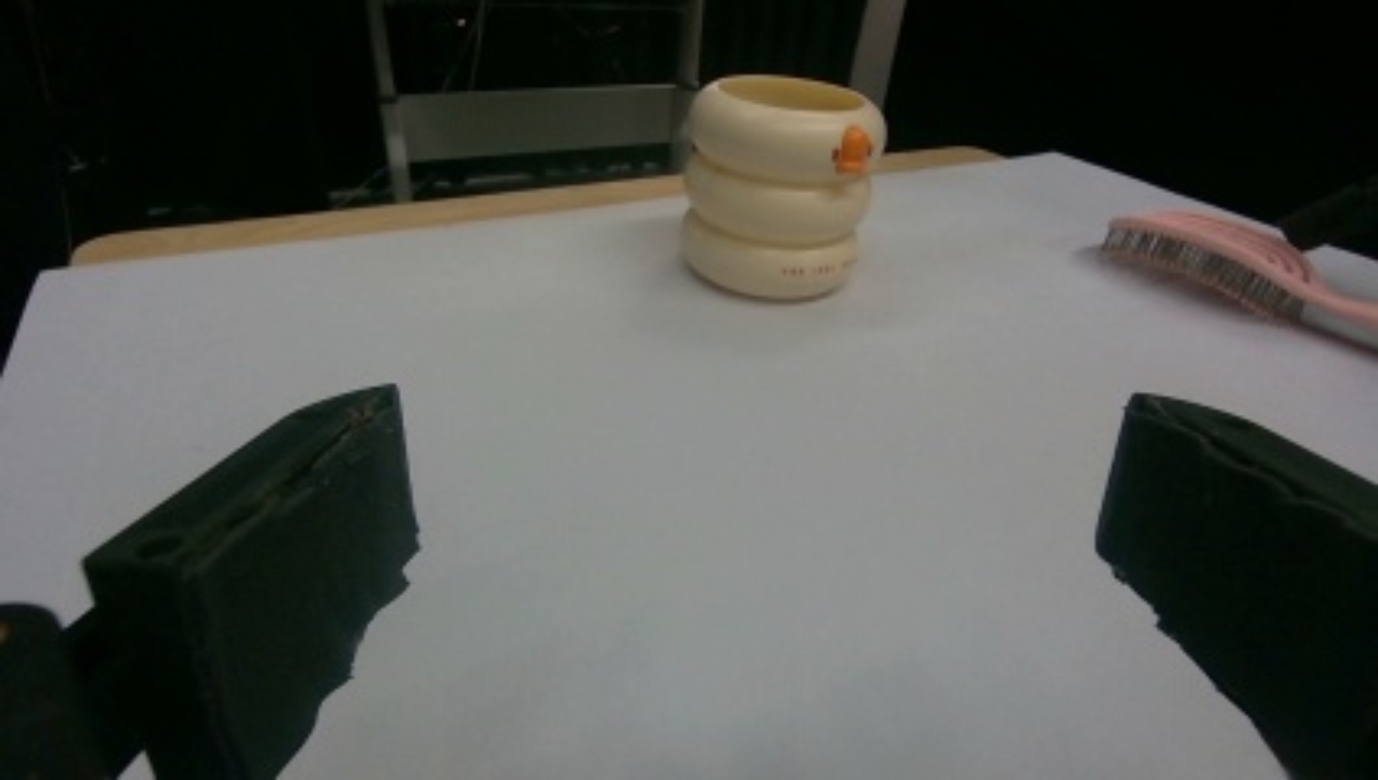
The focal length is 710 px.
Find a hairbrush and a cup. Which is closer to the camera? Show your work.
Hairbrush: at (1230, 271), depth ≈ 41.7 cm
Cup: at (784, 186), depth ≈ 34.9 cm
Compare the depths: 34.9 < 41.7
Closer: cup
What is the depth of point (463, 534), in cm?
23.2
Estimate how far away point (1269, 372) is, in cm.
36.8
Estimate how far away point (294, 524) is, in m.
0.06
